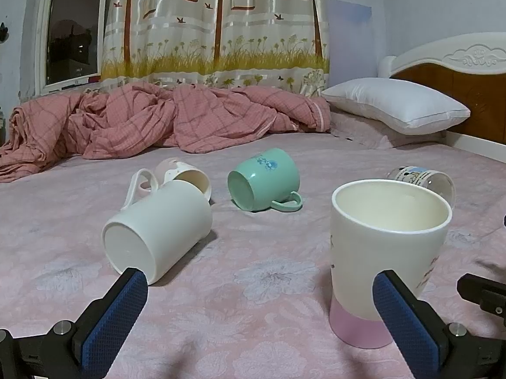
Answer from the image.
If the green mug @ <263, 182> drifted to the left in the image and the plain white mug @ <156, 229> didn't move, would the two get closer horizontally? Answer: yes
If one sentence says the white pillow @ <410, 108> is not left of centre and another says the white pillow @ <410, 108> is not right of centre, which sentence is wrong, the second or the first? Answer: the second
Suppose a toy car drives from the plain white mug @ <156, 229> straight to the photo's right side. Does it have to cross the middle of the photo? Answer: yes
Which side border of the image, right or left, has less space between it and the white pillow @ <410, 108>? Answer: right
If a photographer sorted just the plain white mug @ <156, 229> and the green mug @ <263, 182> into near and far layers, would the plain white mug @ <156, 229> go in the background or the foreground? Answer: the foreground
